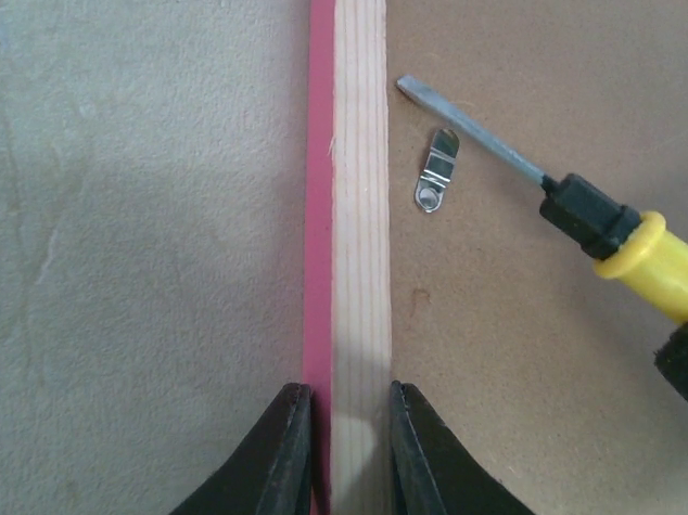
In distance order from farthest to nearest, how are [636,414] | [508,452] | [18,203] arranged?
[636,414] → [508,452] → [18,203]

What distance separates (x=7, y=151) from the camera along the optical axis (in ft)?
0.28

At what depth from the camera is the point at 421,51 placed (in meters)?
0.12

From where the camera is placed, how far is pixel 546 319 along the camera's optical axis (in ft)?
0.40

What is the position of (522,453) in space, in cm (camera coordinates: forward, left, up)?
(11.4, -4.8, -5.3)

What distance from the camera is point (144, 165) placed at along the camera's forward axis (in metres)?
0.10

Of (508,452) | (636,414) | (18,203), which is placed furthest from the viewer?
(636,414)

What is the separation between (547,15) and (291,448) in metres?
0.15

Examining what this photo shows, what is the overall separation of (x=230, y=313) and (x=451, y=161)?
0.07 metres

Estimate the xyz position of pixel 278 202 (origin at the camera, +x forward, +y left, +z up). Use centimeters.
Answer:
(10.6, 1.6, 1.4)

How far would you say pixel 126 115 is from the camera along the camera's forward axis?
95 mm

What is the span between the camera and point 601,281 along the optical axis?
0.434ft

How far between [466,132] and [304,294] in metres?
0.07

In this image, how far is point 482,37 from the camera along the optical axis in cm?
12.8

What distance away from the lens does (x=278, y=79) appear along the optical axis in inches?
4.39

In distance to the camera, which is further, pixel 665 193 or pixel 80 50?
pixel 665 193

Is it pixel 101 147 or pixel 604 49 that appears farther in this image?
pixel 604 49

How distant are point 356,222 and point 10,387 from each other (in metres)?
0.07

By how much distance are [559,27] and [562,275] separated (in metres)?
0.09

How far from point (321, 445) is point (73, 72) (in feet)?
0.32

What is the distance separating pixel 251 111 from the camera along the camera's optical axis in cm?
10.7

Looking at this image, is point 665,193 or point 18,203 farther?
point 665,193

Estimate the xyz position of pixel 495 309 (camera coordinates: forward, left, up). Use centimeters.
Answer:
(11.6, -4.2, -1.4)
